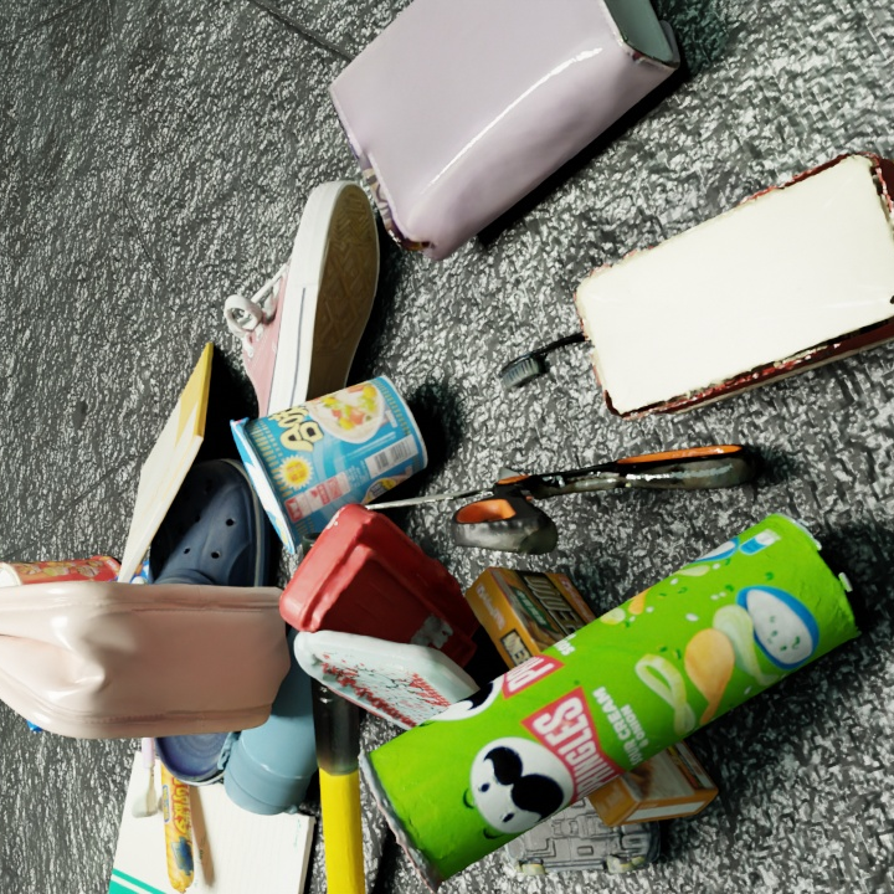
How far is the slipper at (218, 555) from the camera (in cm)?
87.7
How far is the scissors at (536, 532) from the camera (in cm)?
61.6
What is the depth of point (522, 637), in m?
0.606
